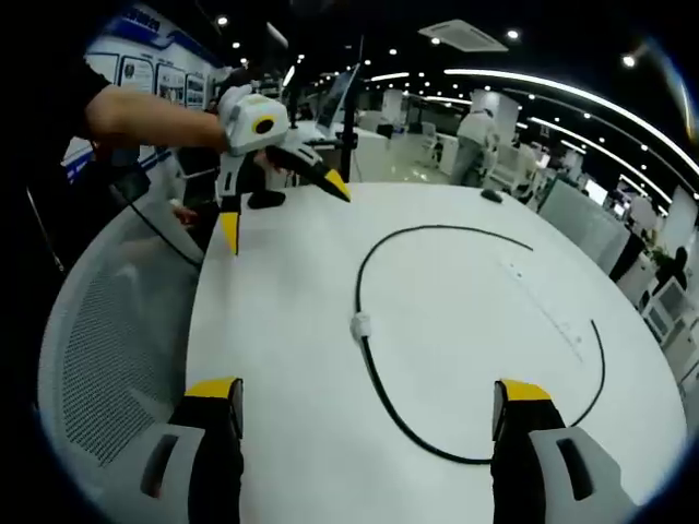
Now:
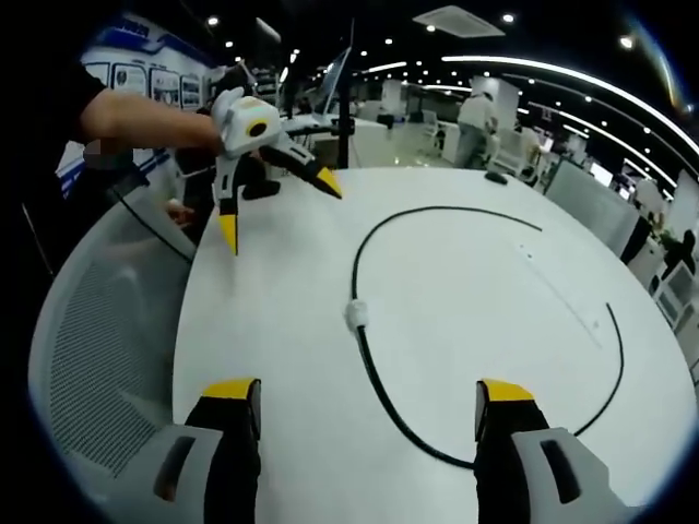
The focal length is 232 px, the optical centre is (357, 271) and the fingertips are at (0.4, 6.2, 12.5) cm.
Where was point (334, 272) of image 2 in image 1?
[339, 285]
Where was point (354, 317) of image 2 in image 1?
[358, 329]
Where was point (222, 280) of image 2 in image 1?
[230, 285]
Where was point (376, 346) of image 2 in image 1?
[378, 355]
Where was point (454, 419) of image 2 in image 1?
[455, 422]
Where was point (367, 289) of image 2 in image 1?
[370, 302]
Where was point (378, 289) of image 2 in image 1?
[380, 302]
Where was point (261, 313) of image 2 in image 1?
[270, 320]
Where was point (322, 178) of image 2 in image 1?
[330, 180]
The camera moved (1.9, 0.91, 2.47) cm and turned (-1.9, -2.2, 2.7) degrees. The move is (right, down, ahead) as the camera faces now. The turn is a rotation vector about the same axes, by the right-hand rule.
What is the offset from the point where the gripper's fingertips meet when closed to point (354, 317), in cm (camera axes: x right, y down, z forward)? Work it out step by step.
Match in image 1: (358, 329)
Lens distortion: too large to triangulate
Estimated depth ≈ 24.9 cm
Right of the camera ≈ -0.4 cm
Down from the camera ≈ 5.1 cm
Offset = (right, down, depth) - fingertips = (-0.4, 5.1, 24.9) - (0.4, 6.2, 12.5) = (-0.8, -1.1, 12.4) cm
Between the fingers? no
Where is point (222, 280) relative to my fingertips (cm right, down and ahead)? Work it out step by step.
Match in image 1: (230, 285)
Lens distortion: too large to triangulate
Estimated depth ≈ 29.6 cm
Right of the camera ≈ -19.8 cm
Down from the camera ≈ 1.2 cm
Offset = (right, down, depth) - fingertips = (-19.8, 1.2, 29.6) - (0.4, 6.2, 12.5) = (-20.2, -5.0, 17.1) cm
Between the fingers? no
